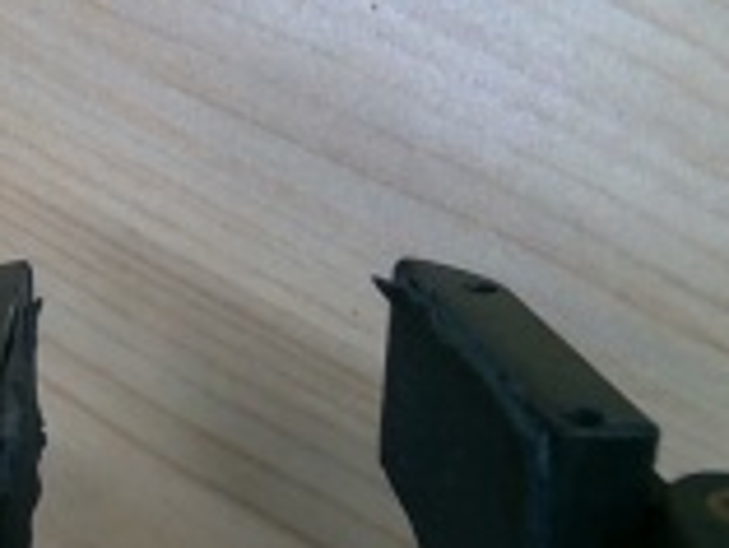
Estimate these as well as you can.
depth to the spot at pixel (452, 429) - 3.5 inches
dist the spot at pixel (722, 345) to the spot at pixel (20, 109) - 3.9 inches
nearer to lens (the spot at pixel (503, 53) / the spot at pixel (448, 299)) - The spot at pixel (448, 299)
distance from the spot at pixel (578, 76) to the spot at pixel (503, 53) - 0.4 inches
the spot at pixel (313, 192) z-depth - 5.5 inches
